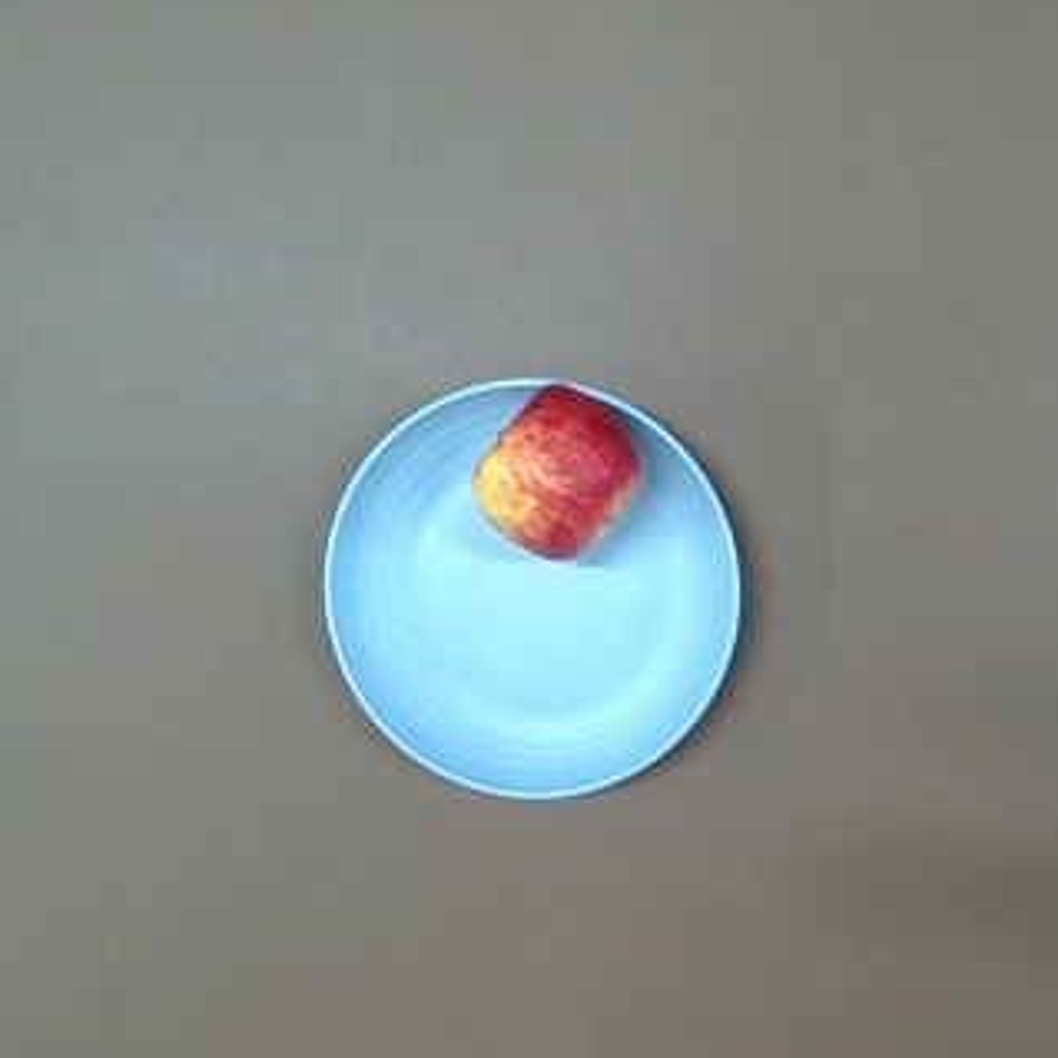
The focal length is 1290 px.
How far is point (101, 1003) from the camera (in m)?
0.68
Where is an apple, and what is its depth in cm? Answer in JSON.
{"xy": [555, 485], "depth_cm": 55.2}
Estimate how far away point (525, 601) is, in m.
0.63
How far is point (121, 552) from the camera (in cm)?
64.3
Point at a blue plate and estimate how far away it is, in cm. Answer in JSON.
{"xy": [532, 678], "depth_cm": 63.4}
